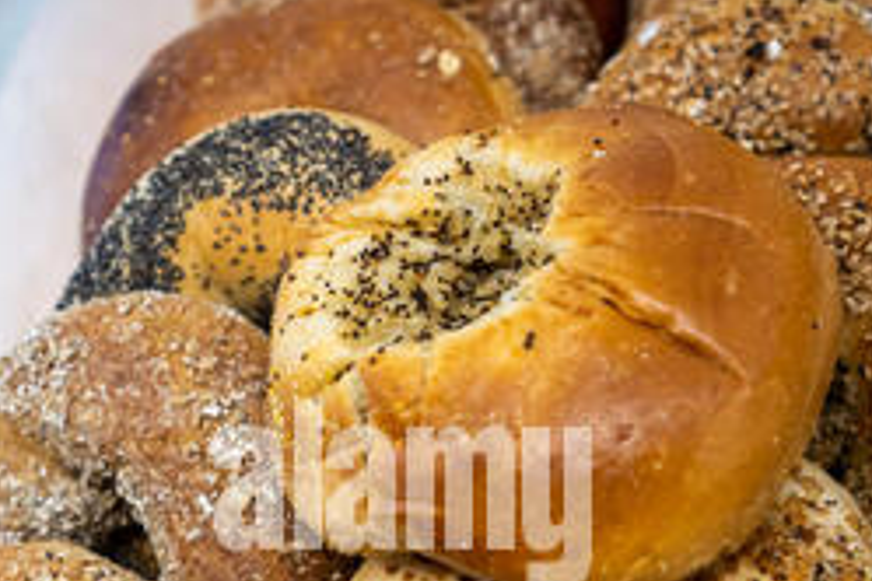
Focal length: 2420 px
What's the camera depth reading for the poppy seed topped roll at (x=232, y=208), in cm? Return JSON. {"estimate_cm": 49.6}
What's the camera depth reading for the spot at pixel (x=534, y=432), in cm? Return JSON. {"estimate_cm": 38.5}
What's the camera depth reading for the spot at pixel (x=509, y=393), in cm? Return JSON. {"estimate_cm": 38.8}
What's the camera depth reading for the spot at pixel (x=404, y=411), in cm? Return JSON. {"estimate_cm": 39.5}
